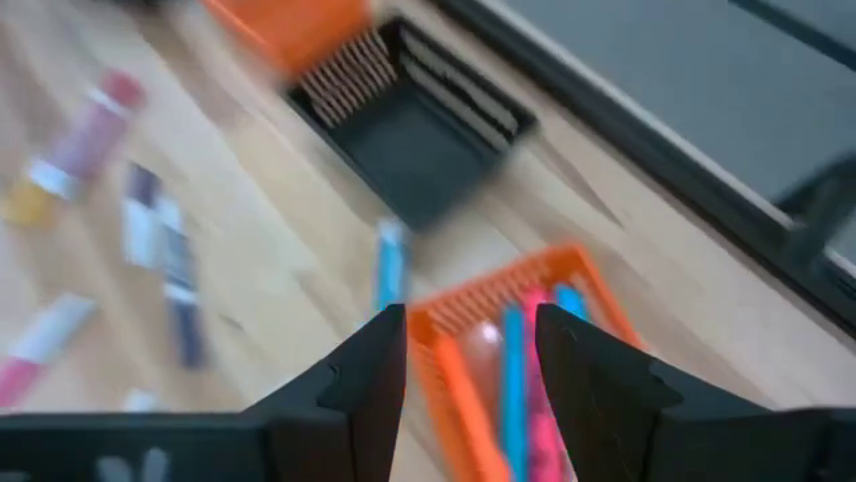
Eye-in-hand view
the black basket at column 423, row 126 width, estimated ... 14.3 cm.
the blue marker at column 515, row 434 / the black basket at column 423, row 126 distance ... 23.7 cm.
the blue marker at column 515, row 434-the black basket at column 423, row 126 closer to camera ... The blue marker.
